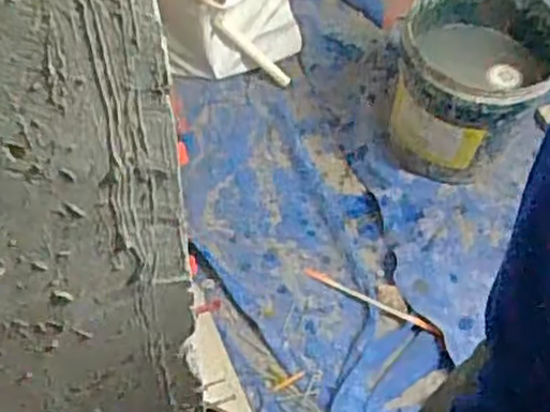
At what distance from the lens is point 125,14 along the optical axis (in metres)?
0.306

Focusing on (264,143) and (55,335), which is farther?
(264,143)

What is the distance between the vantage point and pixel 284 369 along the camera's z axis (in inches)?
54.17

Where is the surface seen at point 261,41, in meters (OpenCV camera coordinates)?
(-0.032, -0.374, 1.765)

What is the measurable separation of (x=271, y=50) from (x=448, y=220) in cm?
57.1

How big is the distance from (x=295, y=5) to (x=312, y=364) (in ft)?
2.856

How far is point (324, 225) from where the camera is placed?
5.139 ft

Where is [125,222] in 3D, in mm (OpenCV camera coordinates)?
(-80, 9, 408)

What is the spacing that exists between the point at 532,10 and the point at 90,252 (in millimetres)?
1368

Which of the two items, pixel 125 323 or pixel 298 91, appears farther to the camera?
pixel 298 91

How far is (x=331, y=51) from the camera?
6.028 feet

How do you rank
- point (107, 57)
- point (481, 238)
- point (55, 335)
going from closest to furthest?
point (107, 57) < point (55, 335) < point (481, 238)

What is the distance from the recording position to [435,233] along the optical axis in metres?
1.561

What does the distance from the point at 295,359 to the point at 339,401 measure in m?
0.114

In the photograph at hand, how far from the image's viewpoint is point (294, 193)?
1.612 meters

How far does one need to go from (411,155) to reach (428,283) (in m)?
0.273

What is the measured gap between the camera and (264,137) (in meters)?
1.707

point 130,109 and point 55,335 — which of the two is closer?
point 130,109

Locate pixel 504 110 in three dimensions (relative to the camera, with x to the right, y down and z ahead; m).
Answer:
(0.427, -0.176, 1.436)

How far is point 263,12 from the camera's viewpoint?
174.0 centimetres

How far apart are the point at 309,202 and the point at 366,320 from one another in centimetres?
28.7

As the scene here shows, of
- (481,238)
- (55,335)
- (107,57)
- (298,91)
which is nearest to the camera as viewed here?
(107,57)

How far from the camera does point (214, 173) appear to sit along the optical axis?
1.620m
